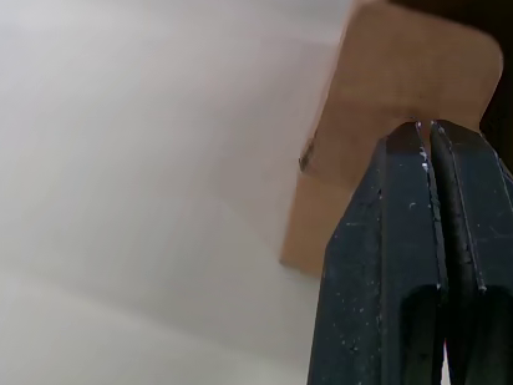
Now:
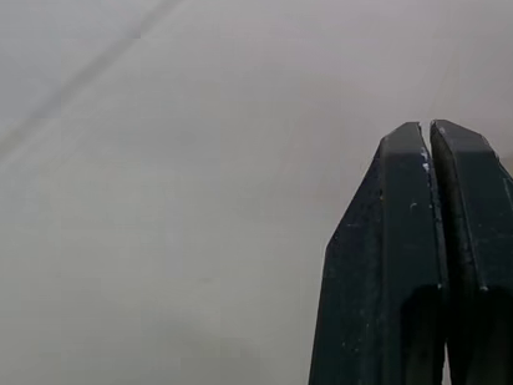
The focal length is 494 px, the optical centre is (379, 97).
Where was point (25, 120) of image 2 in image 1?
out of view
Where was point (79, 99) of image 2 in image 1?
out of view
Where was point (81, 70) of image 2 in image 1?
out of view
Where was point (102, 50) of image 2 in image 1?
out of view
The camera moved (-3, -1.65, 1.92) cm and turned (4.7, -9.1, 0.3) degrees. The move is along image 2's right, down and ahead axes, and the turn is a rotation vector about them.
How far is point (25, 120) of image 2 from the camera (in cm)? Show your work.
Match in image 1: out of view, so can't triangulate
Estimated depth ≈ 18.3 cm
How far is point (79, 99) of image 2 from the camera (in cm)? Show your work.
Match in image 1: out of view, so can't triangulate
Estimated depth ≈ 19.3 cm
